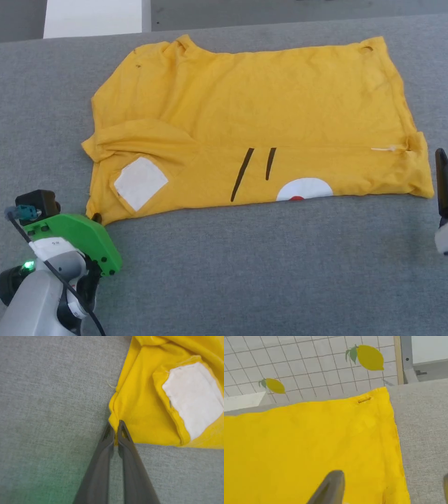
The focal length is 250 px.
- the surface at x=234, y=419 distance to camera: 37 cm
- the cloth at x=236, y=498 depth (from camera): 24 cm
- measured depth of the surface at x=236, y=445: 31 cm
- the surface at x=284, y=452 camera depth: 28 cm
